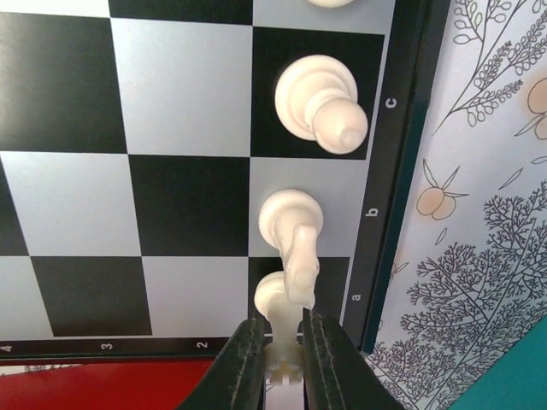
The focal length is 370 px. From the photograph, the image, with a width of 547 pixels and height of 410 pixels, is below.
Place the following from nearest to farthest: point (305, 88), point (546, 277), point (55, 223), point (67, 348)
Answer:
point (305, 88)
point (55, 223)
point (67, 348)
point (546, 277)

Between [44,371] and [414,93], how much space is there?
168mm

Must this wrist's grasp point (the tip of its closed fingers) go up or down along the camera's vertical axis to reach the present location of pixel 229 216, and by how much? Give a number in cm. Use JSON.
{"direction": "up", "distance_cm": 3.1}

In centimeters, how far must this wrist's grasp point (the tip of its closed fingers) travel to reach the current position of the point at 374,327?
4.7

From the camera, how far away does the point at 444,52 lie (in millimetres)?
105

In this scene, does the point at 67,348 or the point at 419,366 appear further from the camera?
the point at 419,366

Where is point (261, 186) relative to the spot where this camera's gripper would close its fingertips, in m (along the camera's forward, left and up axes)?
(0.007, 0.008, 0.040)

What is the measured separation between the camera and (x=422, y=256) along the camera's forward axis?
13.6cm

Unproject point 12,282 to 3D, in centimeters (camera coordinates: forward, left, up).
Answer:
(11.1, 7.8, -2.3)

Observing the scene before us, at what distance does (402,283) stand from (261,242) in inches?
2.56

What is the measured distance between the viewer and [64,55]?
8.5 centimetres

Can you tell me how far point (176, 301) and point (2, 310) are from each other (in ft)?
0.176

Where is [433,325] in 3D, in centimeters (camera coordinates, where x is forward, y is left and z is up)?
(15.2, -6.8, -5.1)

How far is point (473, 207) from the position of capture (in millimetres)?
128

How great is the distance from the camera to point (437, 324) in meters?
0.151

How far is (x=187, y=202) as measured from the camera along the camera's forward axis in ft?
0.337

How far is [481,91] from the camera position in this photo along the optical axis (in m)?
0.111

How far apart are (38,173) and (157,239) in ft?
0.114

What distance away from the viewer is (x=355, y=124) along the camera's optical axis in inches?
2.44

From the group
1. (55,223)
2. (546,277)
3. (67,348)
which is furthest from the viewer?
(546,277)

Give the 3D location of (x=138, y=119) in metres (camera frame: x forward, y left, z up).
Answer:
(0.092, 0.033, 0.021)

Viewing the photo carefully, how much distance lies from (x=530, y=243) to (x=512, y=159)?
0.038m

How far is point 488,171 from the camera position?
4.83 inches

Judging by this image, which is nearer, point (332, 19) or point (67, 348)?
point (332, 19)

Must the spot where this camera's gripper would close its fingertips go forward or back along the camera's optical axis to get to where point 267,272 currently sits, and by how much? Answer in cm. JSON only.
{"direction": "forward", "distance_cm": 2.0}

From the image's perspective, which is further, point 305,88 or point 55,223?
point 55,223

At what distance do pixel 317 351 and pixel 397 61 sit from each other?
2.79 inches
